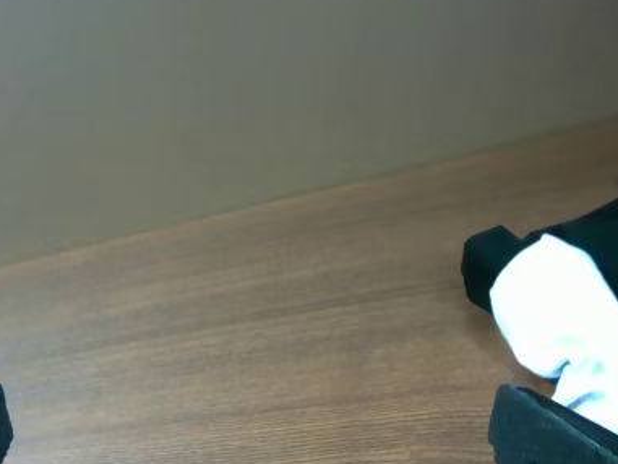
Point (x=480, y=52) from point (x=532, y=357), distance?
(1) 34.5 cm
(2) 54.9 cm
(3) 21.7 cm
1
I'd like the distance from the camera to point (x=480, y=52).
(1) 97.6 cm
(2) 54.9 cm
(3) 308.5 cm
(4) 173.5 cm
2
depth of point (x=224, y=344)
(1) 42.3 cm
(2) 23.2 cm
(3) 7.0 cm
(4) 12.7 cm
1
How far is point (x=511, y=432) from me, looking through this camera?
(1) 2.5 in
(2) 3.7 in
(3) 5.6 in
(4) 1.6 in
2
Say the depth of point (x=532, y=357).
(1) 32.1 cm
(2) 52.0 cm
1
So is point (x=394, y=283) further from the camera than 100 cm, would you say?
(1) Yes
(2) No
2
